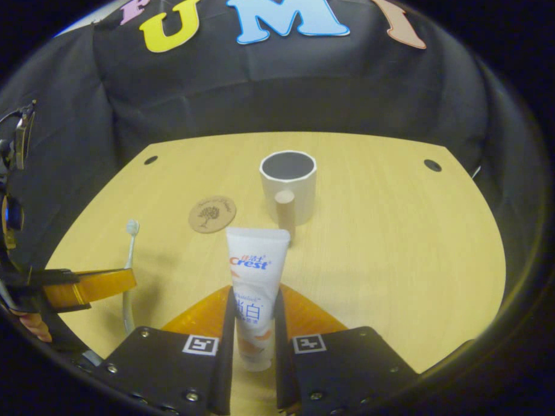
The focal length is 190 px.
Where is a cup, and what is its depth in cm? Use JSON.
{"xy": [287, 167], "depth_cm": 30.6}
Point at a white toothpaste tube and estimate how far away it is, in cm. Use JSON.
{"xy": [257, 246], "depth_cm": 11.3}
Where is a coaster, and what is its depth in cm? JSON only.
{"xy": [212, 213], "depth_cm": 34.7}
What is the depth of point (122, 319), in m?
0.209
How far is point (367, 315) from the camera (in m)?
0.175
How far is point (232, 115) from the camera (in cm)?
61.7
